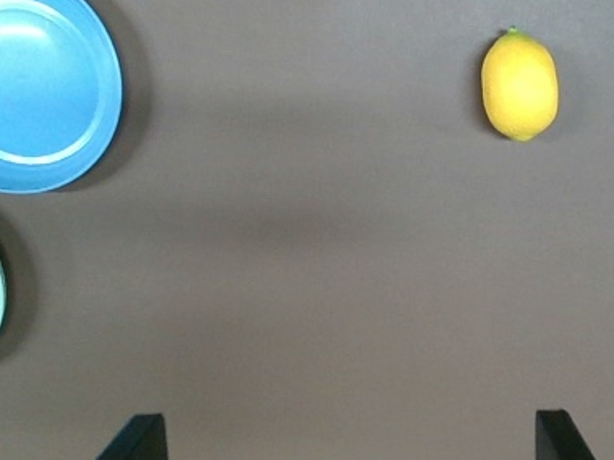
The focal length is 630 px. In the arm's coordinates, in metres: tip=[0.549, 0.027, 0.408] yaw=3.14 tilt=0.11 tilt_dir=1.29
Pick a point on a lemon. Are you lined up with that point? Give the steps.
Lemon: pixel (517, 72)
Where the gripper would land: (391, 157)
Error right in the picture ≈ 0.101 m
Error up in the picture ≈ 0.076 m
Picture right, in the arm's axes = (cos(yaw), sin(yaw)) = (cos(3.14), sin(3.14)) = (-1.000, 0.002)
Picture up, in the arm's axes = (-sin(yaw), cos(yaw)) = (-0.002, -1.000)
Move = error right · picture right + error up · picture up = 0.101 · (-1.000, 0.002) + 0.076 · (-0.002, -1.000) = (-0.101, -0.076) m
Goal = tip + move = (0.549, 0.027) + (-0.101, -0.076) = (0.448, -0.049) m
Distance to move = √((-0.101)² + (-0.076)²) = 0.126 m
Lined up (within 0.02 m)? 0.126 ≥ 0.02, so no
